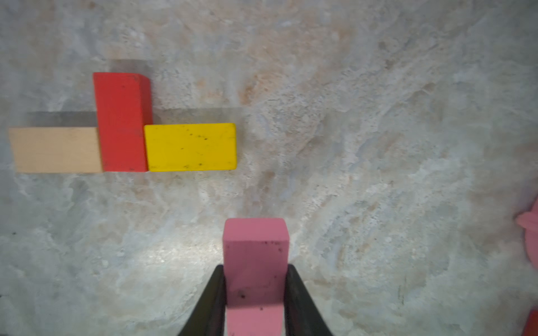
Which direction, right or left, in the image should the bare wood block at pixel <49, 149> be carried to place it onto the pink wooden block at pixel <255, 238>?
right

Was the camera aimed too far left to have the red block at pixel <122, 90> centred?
no

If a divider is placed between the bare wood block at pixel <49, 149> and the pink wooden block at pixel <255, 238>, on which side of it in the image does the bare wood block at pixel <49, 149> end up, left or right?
left

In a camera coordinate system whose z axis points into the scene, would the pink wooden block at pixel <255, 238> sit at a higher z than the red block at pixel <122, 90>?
no

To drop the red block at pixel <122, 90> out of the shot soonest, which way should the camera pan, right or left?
right

